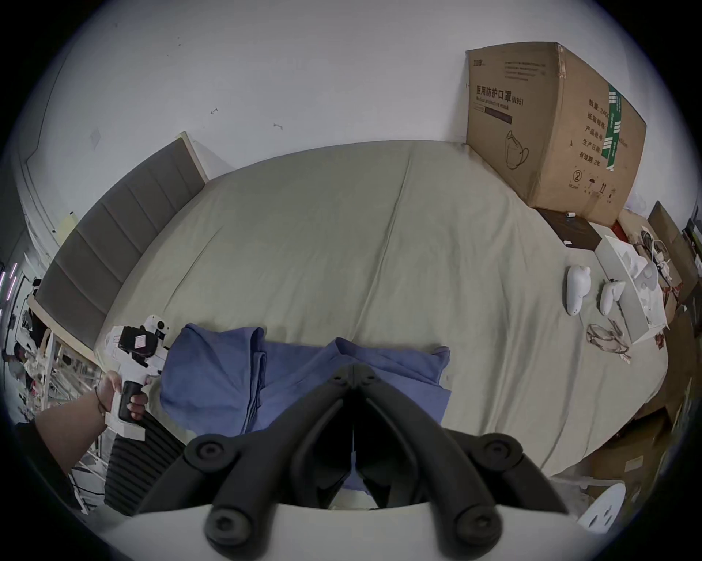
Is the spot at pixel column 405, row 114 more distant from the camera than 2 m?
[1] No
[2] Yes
[1] No
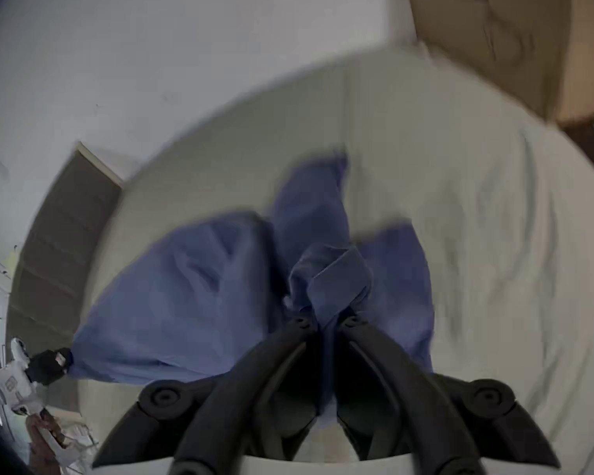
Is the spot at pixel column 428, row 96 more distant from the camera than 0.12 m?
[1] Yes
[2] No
[1] Yes
